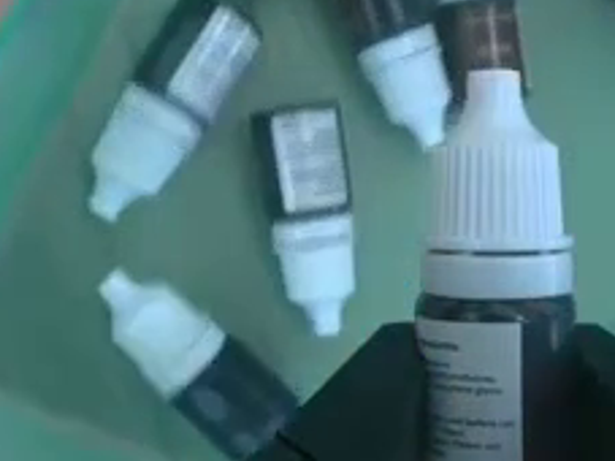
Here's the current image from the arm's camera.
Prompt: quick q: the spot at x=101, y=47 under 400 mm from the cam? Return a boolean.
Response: True

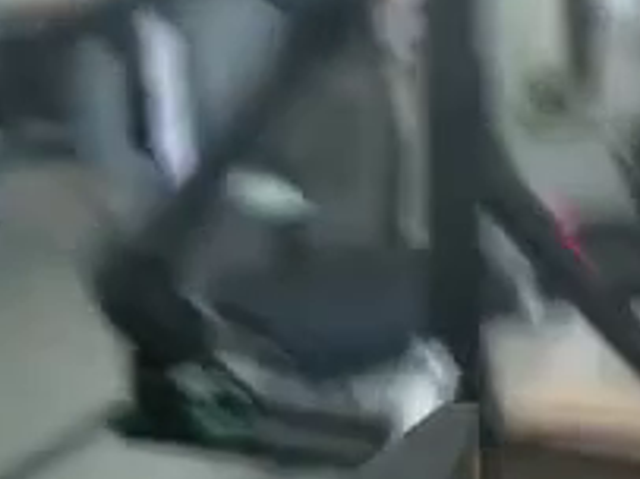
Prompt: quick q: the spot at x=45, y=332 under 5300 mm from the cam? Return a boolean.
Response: True

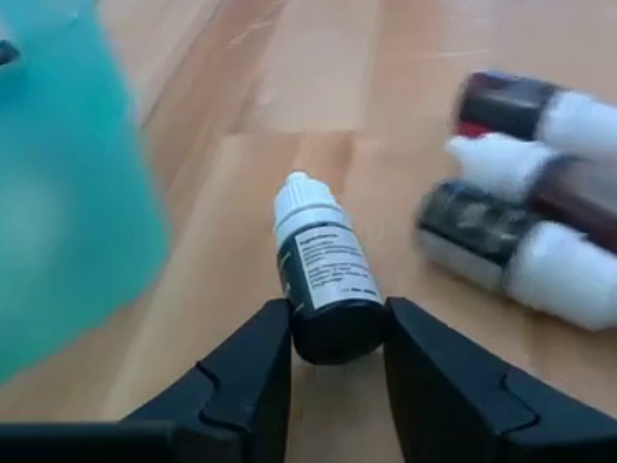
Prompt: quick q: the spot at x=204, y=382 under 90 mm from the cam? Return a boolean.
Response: True

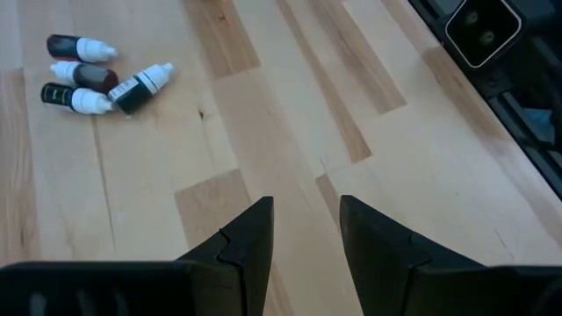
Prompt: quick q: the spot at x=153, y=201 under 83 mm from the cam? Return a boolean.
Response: False

